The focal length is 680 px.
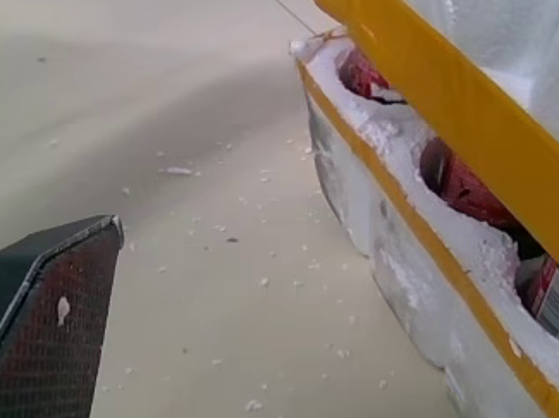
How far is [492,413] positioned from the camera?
0.922 feet

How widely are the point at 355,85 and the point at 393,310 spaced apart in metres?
0.121

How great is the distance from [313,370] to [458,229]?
0.125 m

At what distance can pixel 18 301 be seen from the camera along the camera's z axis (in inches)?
2.71

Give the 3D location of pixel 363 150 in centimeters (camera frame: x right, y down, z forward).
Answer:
(3.9, -2.7, 31.4)

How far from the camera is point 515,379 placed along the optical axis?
246mm

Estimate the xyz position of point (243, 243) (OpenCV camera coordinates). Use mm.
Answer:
(-22, 21, 415)

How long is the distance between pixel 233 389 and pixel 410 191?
14.0 cm

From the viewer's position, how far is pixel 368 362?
1.146ft

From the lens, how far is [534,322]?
0.768 feet

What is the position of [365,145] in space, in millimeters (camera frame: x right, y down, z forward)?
(39, -29, 309)

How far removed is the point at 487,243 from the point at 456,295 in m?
0.029

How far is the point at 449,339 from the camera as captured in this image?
30.4 centimetres

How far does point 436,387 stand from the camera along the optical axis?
0.333m

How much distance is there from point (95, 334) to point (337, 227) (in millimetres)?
332

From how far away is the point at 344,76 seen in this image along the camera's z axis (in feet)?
1.144

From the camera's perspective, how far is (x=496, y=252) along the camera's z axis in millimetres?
253
